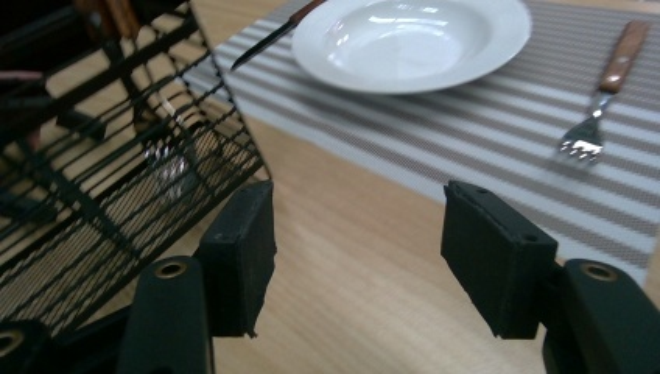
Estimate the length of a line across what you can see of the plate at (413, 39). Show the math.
Real span ≈ 19.2 cm
Edges: (291, 47), (522, 47)
Span in the image = 522 - 291 = 231 px
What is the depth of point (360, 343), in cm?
17.4
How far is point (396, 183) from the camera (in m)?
0.23
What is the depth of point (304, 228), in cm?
22.4
